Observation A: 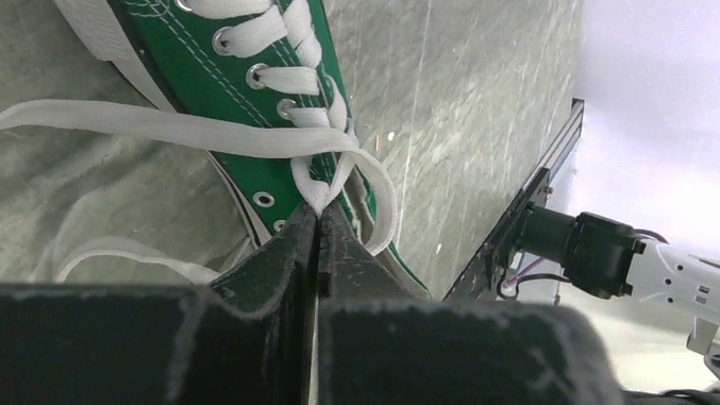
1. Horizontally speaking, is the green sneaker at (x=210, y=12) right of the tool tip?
nope
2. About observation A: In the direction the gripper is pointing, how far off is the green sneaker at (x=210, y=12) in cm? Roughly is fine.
In the gripper's forward direction, the gap from the tips to the green sneaker at (x=210, y=12) measures 3 cm.
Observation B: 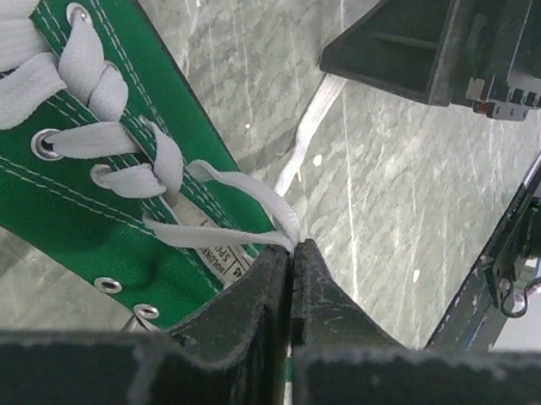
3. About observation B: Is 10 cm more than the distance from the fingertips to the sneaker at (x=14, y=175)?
yep
